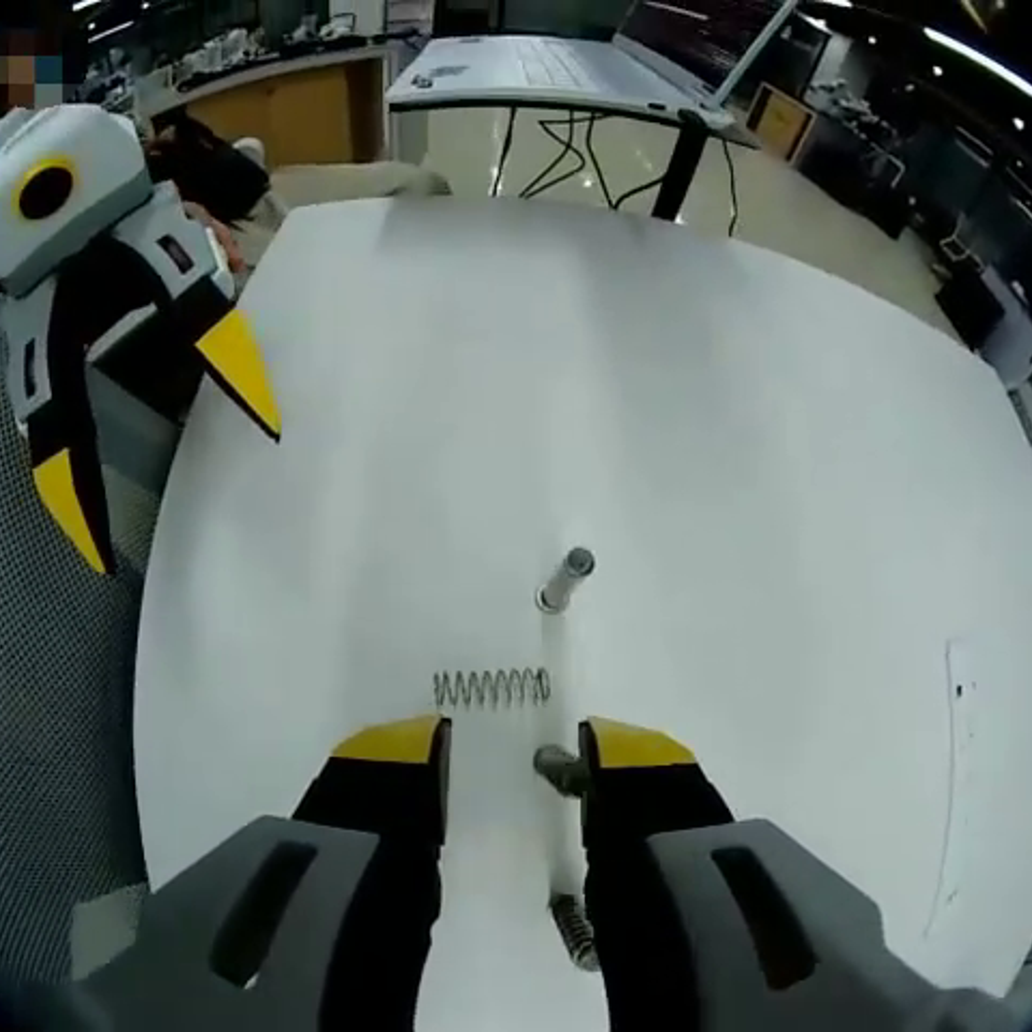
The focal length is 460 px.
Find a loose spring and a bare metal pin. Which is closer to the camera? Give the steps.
Loose spring: pixel (493, 689), depth: about 20.5 cm
Bare metal pin: pixel (564, 583), depth: about 18.4 cm
Comparison: 18.4 < 20.5
Closer to the camera: bare metal pin
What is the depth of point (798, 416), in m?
0.29
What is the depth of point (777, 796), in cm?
19.0
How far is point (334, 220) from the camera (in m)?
0.34
